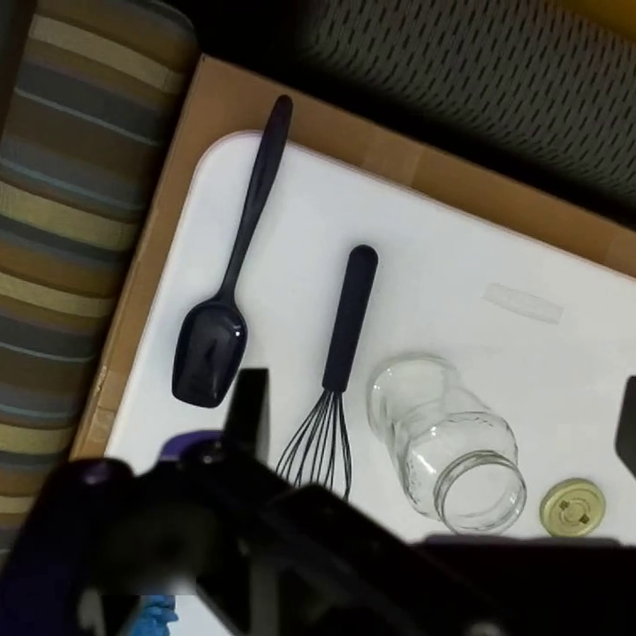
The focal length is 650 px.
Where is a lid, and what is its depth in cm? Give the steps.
Pixel: (573, 507)
Edges: (540, 507), (604, 507)
Size in the image = 604 − 540 = 64 px
True size ≈ 6.7 cm
Depth = focal length × true size / size in the image = 650 × 6.7 / 64 = 68.0 cm
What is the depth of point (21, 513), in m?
0.630
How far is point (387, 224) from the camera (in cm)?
53.7
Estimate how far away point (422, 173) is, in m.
0.574
